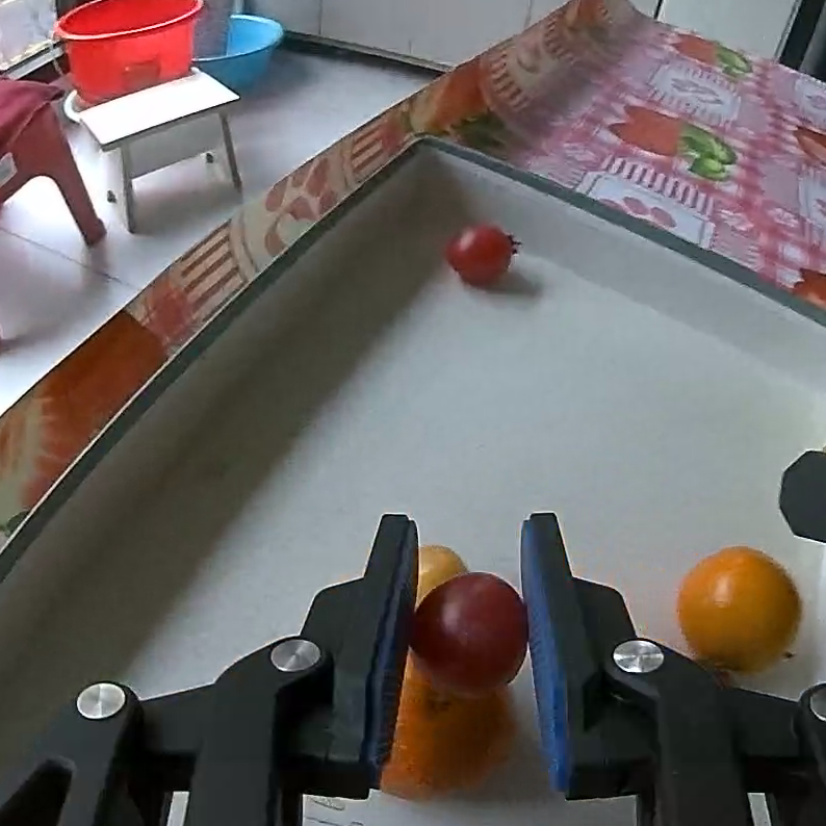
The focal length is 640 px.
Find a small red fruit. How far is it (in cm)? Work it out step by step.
Pixel: (484, 253)
Opposite edges: (459, 277), (506, 234)
Size in the image = √((506 - 459)² + (277 - 234)²) = 64 px
Real size ≈ 2.5 cm
Depth = focal length · real size / size in the image = 640 · 2.5 / 64 = 25.0 cm
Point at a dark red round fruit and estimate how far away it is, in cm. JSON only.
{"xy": [471, 635], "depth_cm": 9.9}
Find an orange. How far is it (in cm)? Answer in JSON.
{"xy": [454, 740], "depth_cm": 11.2}
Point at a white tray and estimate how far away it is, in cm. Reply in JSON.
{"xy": [301, 445], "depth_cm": 18.8}
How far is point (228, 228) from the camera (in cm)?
20.0
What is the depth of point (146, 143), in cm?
102.4
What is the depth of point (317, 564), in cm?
16.4
